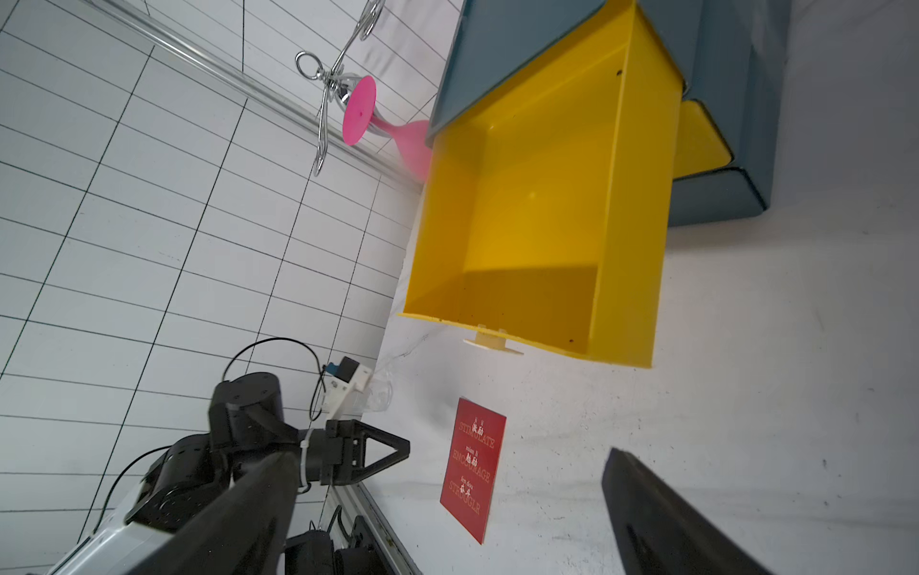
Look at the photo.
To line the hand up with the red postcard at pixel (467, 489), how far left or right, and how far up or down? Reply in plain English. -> The lateral and vertical move bringing the gripper in line with the red postcard at pixel (467, 489) is 23 mm right and 332 mm down.
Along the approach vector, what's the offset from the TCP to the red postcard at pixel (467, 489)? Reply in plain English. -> In the gripper's forward direction, the gap from the tips to the red postcard at pixel (467, 489) measures 212 mm.
